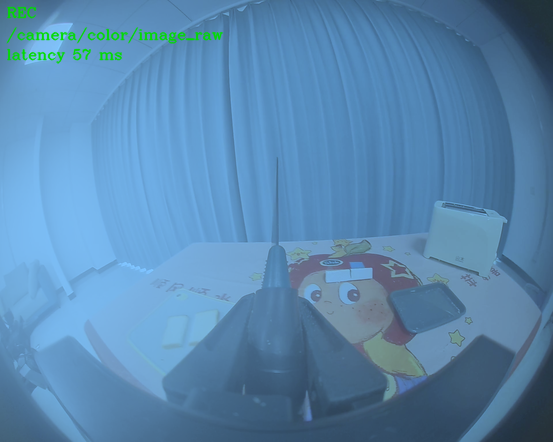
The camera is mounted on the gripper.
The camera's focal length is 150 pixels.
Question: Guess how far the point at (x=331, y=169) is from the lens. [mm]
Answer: 929

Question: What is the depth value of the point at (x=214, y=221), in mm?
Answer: 1210

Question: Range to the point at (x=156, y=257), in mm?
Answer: 1613

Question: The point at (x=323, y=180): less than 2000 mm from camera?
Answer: Yes

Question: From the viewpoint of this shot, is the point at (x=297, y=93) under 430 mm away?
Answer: No

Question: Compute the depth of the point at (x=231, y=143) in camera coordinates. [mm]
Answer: 1011

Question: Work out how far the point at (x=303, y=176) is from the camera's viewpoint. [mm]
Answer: 984

